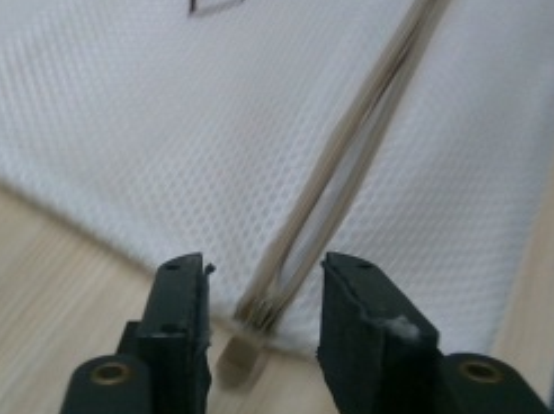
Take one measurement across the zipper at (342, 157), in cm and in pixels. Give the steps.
Physical size ≈ 1.7 cm
Opposite edges: (326, 148), (365, 170)
Apparent size = √((365 − 326)² + (170 − 148)²) = 45 px
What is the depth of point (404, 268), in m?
0.161
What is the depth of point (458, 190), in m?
0.176
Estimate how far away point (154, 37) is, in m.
0.212
